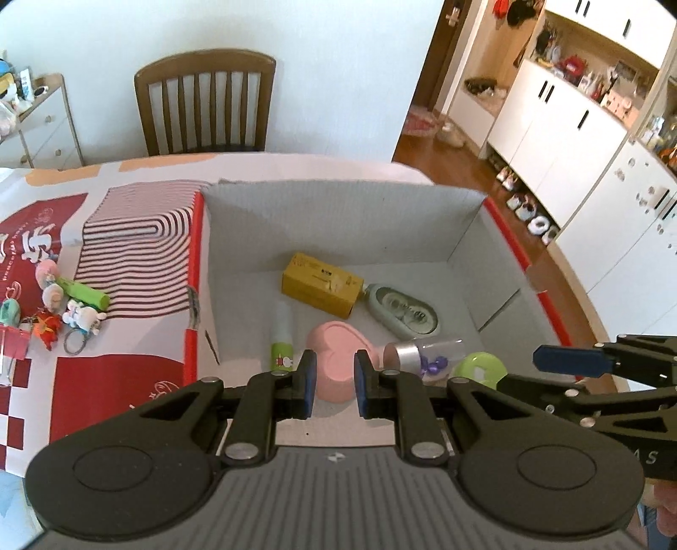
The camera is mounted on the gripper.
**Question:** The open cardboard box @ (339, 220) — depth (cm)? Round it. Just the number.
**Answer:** 29

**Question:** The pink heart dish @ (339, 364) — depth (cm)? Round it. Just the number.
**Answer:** 26

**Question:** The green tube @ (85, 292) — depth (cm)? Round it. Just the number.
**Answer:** 25

